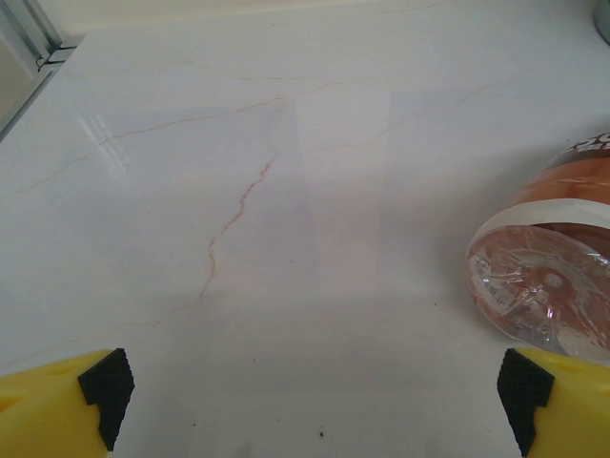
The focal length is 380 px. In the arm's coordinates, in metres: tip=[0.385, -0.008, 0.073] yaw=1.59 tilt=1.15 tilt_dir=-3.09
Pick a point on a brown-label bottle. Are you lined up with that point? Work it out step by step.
Brown-label bottle: pixel (548, 277)
Spot straight below the gripper: (324, 423)
Offset right in the image: about 0.079 m
Offset up in the image: about 0.034 m
Image right, in the arm's axes = (cos(yaw), sin(yaw)) = (cos(1.59), sin(1.59)) = (-0.019, 1.000)
Image up, in the arm's axes = (-sin(yaw), cos(yaw)) = (-1.000, -0.019)
Move = offset right * image right + offset up * image up = 0.079 * (-0.019, 1.000) + 0.034 * (-1.000, -0.019) = (-0.036, 0.078) m
Goal = tip + move = (0.385, -0.008) + (-0.036, 0.078) = (0.349, 0.070) m
Length of the move = sqrt((-0.036)^2 + 0.078^2) = 0.086 m
Lined up (within 0.02 m)? 0.086 >= 0.02, so no
